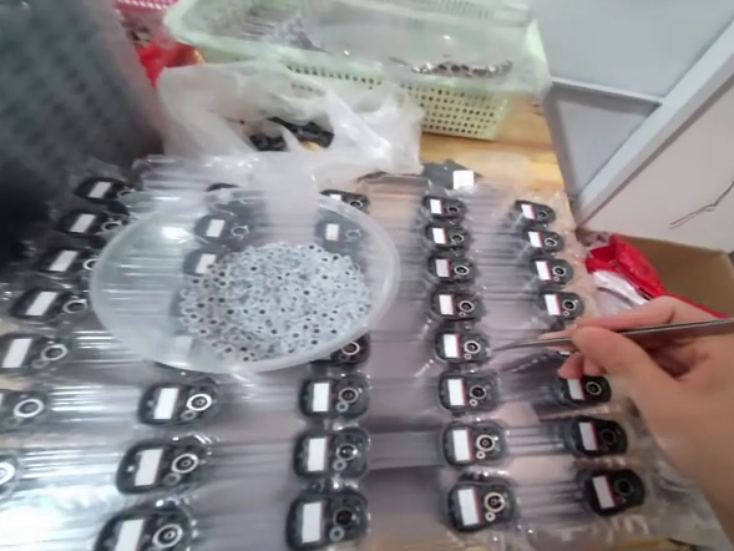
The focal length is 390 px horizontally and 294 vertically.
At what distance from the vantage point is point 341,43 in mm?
360

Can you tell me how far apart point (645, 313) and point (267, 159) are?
32.0 centimetres

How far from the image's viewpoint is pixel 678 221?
0.802m

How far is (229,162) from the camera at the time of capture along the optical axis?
35.4cm

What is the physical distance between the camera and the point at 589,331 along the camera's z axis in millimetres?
154

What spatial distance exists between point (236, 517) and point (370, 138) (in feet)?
1.180

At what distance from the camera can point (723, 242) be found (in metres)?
0.818

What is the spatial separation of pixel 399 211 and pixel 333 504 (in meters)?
0.231

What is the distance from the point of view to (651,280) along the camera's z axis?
2.283ft

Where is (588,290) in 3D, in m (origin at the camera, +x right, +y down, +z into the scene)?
(0.147, 0.013, 0.238)

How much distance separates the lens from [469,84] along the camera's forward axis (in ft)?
1.290

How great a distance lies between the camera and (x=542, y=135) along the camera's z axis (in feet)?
1.680

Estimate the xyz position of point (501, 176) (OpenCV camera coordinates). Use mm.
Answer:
(149, -145, 423)

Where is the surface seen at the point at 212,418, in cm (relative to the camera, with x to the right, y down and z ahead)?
(-7.3, 9.3, 20.3)

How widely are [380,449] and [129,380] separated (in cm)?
13.3

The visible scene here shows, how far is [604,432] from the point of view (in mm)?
190
